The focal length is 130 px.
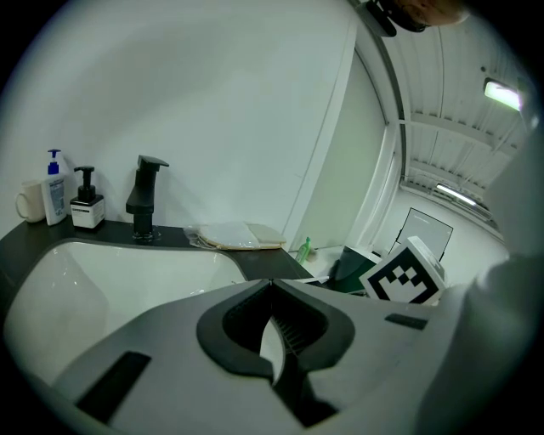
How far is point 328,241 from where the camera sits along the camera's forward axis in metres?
1.422

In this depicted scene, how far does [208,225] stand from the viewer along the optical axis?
35.6 cm

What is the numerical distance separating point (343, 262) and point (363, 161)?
1134 mm

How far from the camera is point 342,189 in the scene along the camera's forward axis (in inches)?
44.41

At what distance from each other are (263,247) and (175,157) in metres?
0.341

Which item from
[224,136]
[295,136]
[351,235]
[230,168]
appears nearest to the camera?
[224,136]

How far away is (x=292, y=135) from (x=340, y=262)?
1317mm

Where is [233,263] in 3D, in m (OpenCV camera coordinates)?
(-0.093, 0.113, 0.293)

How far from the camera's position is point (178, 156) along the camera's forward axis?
0.258 metres

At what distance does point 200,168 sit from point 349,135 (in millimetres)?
1156

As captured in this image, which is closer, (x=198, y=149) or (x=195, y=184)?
(x=198, y=149)

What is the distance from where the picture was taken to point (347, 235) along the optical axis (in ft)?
5.905

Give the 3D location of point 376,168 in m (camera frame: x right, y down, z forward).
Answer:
(1.566, -0.724, 1.524)

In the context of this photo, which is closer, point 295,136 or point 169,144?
point 169,144

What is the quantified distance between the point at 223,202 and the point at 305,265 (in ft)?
3.087

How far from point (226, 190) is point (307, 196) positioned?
36.9 cm

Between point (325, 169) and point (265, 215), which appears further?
point (325, 169)

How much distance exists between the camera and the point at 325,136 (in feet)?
1.635

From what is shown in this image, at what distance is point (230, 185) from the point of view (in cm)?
36.9

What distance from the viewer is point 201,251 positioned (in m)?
0.285

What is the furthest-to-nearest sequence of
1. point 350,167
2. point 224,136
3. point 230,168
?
point 350,167
point 230,168
point 224,136

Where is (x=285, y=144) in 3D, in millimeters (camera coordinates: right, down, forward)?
(47, -254, 413)

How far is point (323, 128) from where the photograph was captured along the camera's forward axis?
473 mm
